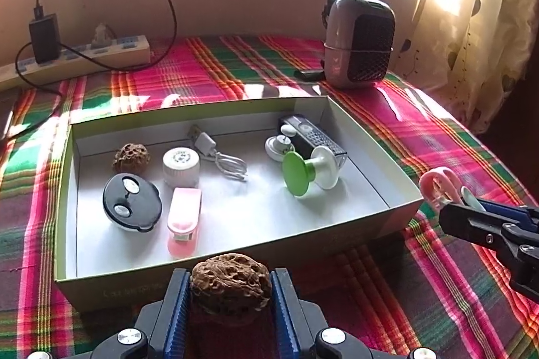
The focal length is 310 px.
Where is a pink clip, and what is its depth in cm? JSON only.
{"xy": [438, 185], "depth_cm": 15.3}
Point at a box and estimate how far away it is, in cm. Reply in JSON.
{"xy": [86, 257], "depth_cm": 17.7}
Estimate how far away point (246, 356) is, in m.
0.147
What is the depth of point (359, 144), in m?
0.252
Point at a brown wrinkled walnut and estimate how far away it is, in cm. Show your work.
Position in the image: (230, 286)
Endpoints: (190, 289), (271, 289)
Span in pixels = 271 − 190 = 81 px
True span ≈ 2.9 cm
Depth = focal length × true span ÷ span in pixels = 310 × 2.9 ÷ 81 = 11.1 cm
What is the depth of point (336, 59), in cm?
35.0
